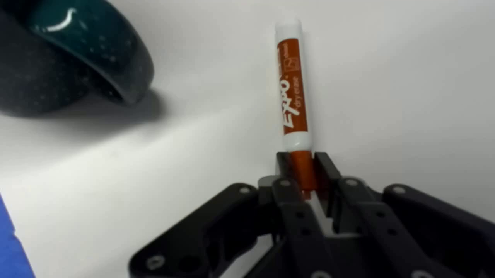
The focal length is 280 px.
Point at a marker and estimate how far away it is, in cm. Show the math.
Position in the image: (298, 141)
Endpoints: (282, 110), (306, 108)
Apparent span = √((306 − 282)² + (110 − 108)²) = 24 px
Actual span ≈ 1.6 cm
Depth = focal length × actual span / apparent span = 280 × 1.6 / 24 = 18.7 cm
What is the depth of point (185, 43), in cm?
19.3
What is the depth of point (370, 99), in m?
0.212
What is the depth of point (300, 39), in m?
0.194
